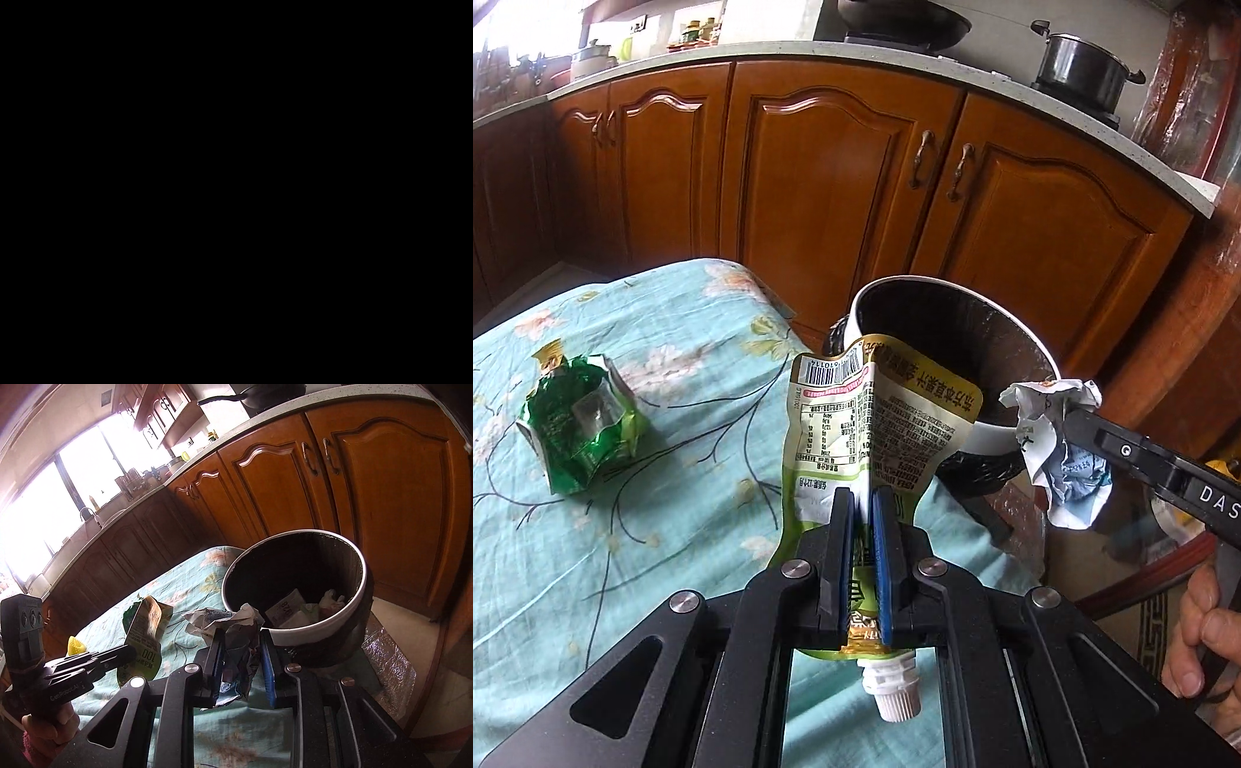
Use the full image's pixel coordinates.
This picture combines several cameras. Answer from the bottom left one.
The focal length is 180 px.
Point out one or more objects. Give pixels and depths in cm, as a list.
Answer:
- white-rimmed bin (365, 573): 16.1 cm
- crumpled paper wrapper (237, 650): 11.1 cm

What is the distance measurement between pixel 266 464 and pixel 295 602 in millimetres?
473

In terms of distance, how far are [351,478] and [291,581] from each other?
33.5 cm

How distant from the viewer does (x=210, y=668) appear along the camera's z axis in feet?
0.256

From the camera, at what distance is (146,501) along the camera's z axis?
118.4 centimetres

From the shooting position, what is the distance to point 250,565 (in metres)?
0.289

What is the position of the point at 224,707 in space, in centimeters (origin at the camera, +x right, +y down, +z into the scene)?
(-1.4, 12.0, 15.1)

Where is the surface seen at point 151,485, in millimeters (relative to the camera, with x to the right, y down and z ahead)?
(-846, -973, 1409)

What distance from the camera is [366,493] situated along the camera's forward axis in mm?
339

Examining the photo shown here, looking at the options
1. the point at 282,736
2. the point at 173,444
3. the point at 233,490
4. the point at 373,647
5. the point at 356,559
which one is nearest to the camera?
the point at 282,736

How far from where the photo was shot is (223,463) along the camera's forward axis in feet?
2.070

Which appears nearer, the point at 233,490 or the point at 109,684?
the point at 109,684

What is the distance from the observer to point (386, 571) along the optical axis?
1.451 feet

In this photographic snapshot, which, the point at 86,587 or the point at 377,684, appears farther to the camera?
the point at 86,587

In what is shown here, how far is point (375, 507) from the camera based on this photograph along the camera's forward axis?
34.3 cm

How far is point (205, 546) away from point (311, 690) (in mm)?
1547

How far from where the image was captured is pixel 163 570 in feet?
4.774

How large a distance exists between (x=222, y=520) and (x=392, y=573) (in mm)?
898
